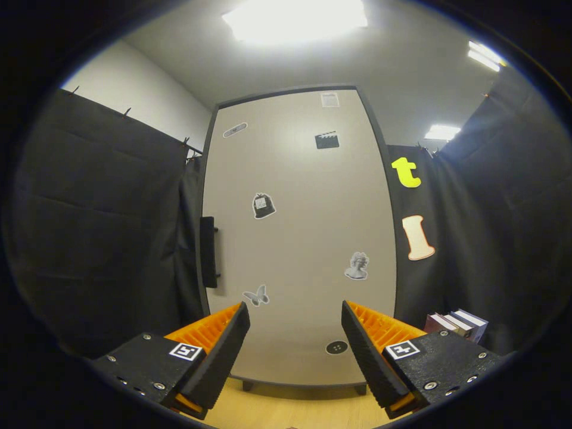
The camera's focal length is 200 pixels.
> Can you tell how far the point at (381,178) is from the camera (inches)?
about 12.2in
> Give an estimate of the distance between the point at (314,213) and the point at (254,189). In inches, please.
about 4.9in
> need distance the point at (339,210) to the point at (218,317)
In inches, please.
about 10.6in
